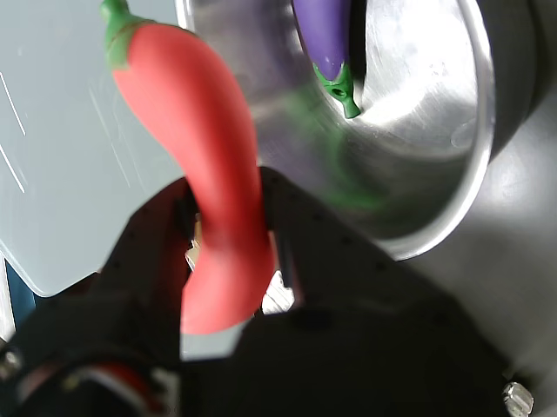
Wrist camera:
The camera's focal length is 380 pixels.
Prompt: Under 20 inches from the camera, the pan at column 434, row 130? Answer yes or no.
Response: Yes.

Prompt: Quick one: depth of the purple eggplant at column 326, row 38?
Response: 8.8 inches.

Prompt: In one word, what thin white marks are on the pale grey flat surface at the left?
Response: lines

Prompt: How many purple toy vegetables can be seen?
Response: one

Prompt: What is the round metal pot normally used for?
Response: cooking food

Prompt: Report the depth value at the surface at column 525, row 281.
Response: 8.2 inches.

